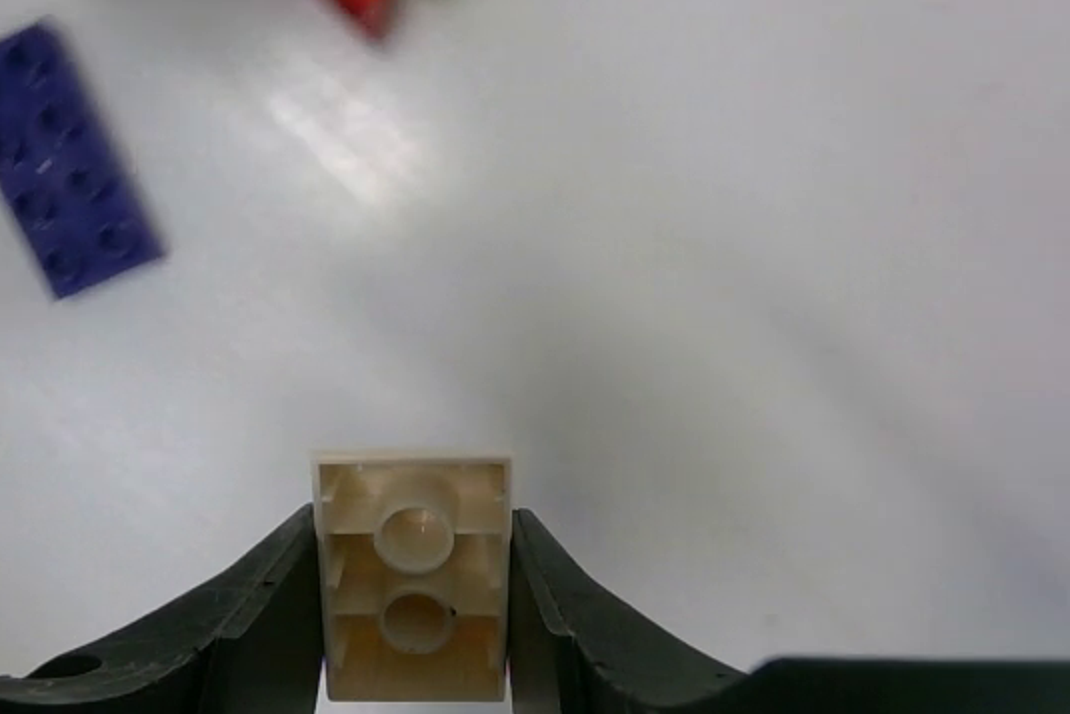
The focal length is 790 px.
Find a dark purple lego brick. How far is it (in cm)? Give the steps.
Location: (27, 111)
Edges: (1, 187), (104, 134)
Size in the image = √((104 − 1)² + (187 − 134)²) = 116 px
Real size ≈ 3.0 cm
Depth = focal length × real size / size in the image = 790 × 3.0 / 116 = 20.4 cm
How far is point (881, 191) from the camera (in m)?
0.219
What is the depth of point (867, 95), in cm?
21.3
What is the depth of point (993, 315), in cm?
22.9
